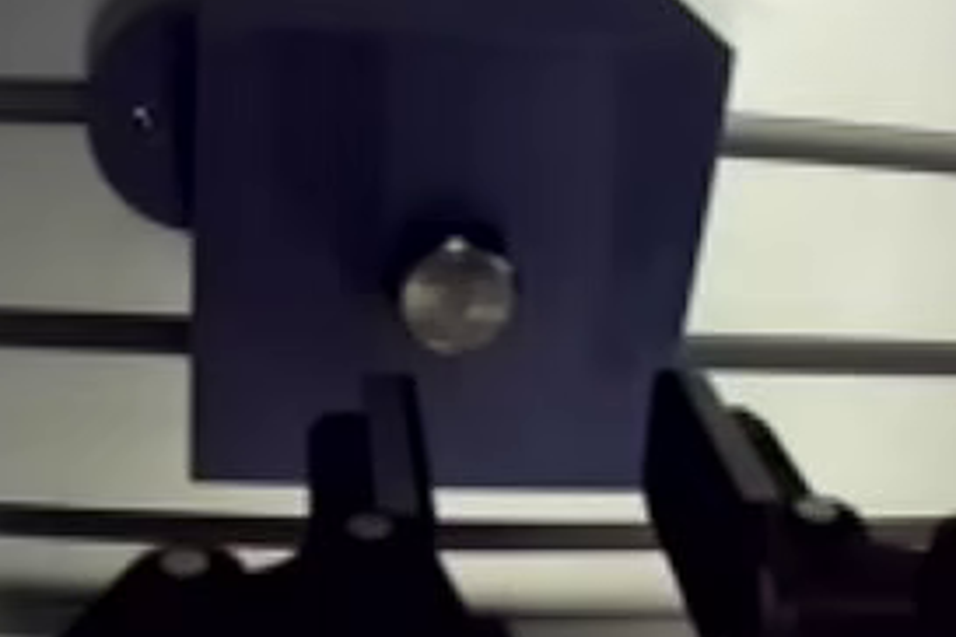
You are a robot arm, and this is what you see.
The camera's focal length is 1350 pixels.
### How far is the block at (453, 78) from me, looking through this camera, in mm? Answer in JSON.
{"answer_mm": 179}

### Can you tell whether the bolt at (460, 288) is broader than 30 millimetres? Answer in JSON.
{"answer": false}

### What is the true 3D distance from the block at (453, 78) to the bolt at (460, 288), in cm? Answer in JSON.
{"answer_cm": 2.9}

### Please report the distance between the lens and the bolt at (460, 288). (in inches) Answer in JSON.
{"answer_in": 7.4}

